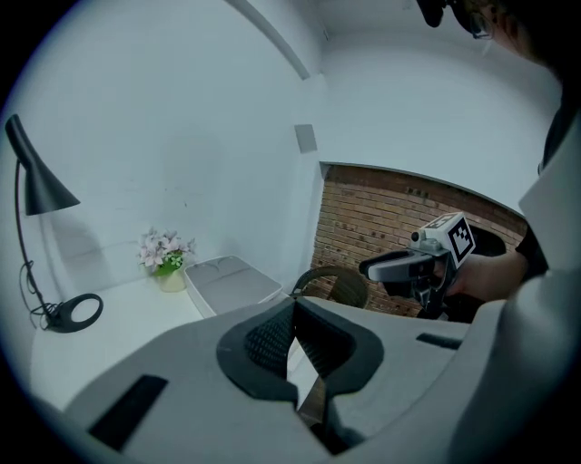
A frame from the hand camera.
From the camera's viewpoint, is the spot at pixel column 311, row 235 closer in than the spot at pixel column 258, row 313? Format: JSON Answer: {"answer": false}
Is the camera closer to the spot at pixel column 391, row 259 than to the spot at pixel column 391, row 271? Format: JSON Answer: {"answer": false}
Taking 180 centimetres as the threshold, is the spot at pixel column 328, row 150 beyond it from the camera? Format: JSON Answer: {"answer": false}
